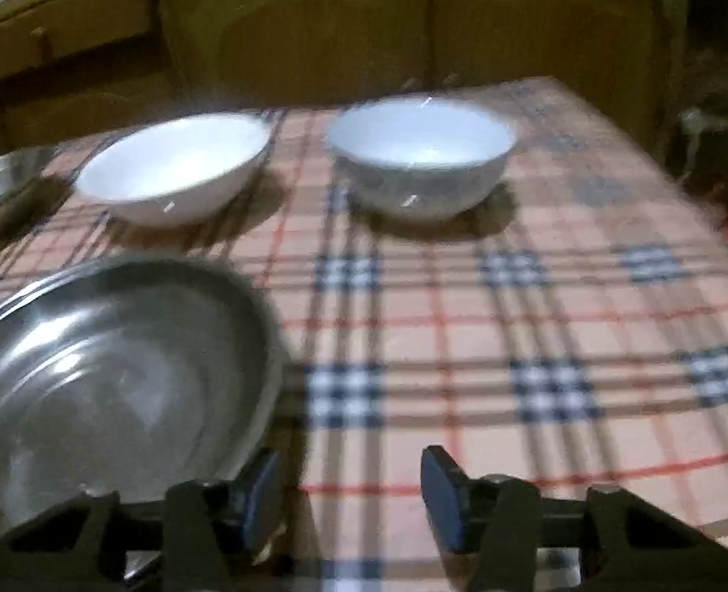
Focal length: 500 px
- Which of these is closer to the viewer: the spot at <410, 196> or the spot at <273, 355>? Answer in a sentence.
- Between the spot at <410, 196> and the spot at <273, 355>, the one more in the foreground is the spot at <273, 355>.
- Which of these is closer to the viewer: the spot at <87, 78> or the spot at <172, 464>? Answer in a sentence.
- Between the spot at <87, 78> and the spot at <172, 464>, the one more in the foreground is the spot at <172, 464>.
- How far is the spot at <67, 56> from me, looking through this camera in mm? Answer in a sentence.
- From the lens, the spot at <67, 56> is about 642 millimetres away.
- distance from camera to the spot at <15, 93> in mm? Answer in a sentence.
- From where the picture was taken, the spot at <15, 93> is about 673 millimetres away.
